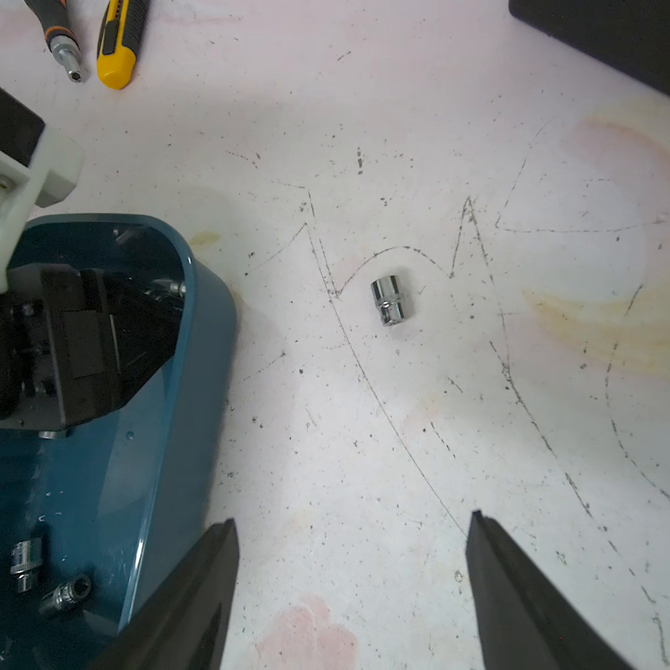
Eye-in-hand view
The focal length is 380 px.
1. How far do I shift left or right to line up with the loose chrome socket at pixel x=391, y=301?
23 millimetres to the right to line up with the loose chrome socket at pixel x=391, y=301.
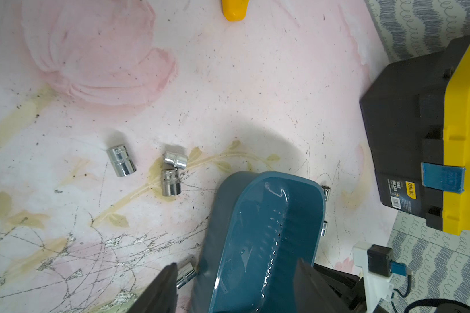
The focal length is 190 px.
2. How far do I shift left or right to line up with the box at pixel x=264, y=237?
43 millimetres to the right to line up with the box at pixel x=264, y=237.
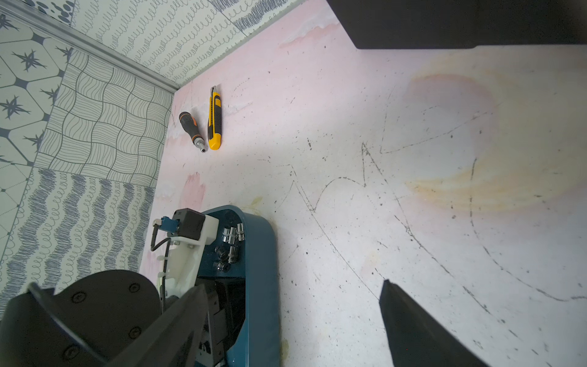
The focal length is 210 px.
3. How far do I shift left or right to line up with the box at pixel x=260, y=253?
39 millimetres to the left to line up with the box at pixel x=260, y=253.
